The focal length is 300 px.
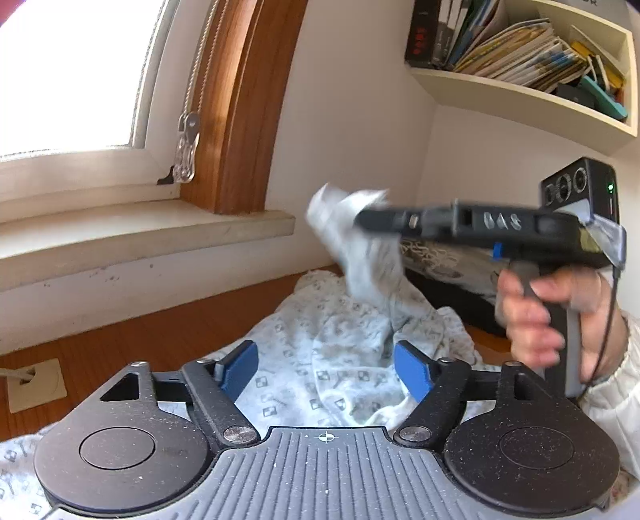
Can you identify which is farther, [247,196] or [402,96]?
[402,96]

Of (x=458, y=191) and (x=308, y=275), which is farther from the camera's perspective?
(x=458, y=191)

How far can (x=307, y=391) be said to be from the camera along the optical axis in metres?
0.237

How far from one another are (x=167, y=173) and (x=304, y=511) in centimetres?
42.7

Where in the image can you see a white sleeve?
[612,384]

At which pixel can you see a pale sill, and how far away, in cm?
[140,236], 24.0 cm

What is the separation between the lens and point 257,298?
0.408 meters

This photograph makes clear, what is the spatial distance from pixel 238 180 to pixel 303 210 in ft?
0.481

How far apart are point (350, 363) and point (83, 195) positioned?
0.371 m

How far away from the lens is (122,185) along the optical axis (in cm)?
31.2

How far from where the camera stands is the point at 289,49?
0.306 meters

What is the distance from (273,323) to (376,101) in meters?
0.456

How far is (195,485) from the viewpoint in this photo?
42mm

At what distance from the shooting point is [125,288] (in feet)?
0.905

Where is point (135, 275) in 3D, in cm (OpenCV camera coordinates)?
(-21.0, 0.5, 28.3)

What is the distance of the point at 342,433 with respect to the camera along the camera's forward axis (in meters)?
0.060

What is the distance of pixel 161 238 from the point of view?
25.9cm

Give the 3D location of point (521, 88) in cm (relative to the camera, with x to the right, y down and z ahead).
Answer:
(40.4, -37.5, 42.6)
